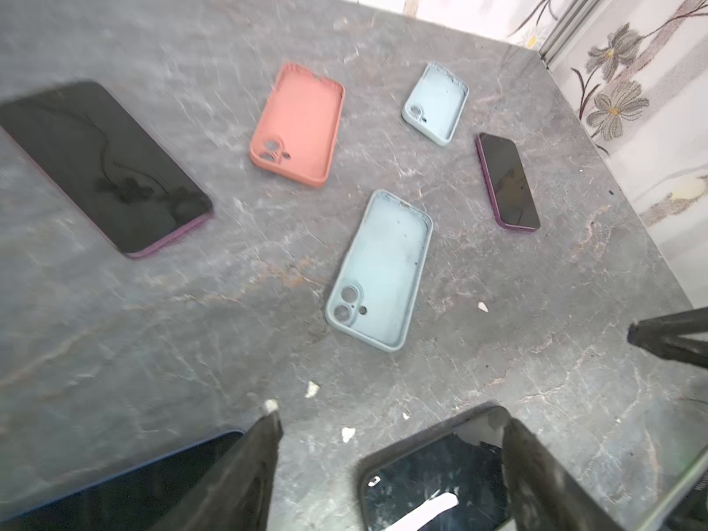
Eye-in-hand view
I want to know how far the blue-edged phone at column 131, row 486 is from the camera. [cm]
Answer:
18.6 cm
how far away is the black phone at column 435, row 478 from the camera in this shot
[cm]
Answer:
22.7 cm
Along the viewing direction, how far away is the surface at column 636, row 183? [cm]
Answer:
53.7 cm
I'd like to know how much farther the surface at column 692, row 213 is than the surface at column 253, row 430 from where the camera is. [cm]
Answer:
37.2 cm
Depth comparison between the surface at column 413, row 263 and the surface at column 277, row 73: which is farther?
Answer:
The surface at column 277, row 73
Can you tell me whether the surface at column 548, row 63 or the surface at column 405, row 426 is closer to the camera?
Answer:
The surface at column 405, row 426
